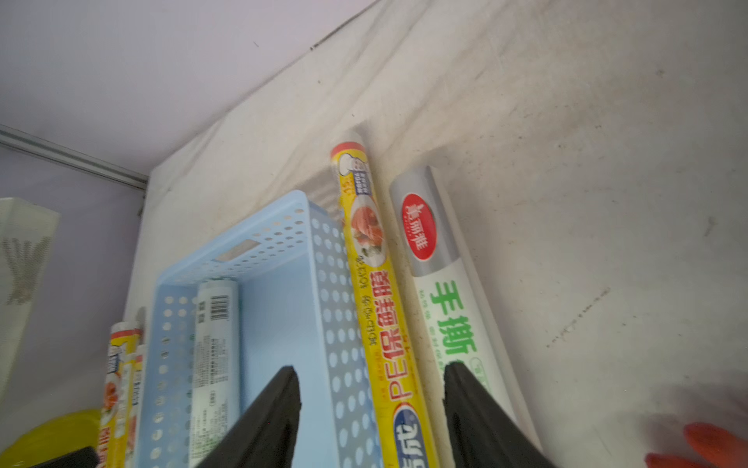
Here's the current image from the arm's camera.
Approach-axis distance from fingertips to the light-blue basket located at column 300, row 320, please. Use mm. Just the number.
161
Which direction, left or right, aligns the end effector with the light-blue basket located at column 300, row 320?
left
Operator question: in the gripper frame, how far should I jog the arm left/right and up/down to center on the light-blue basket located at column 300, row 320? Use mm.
left: 81 / down: 133
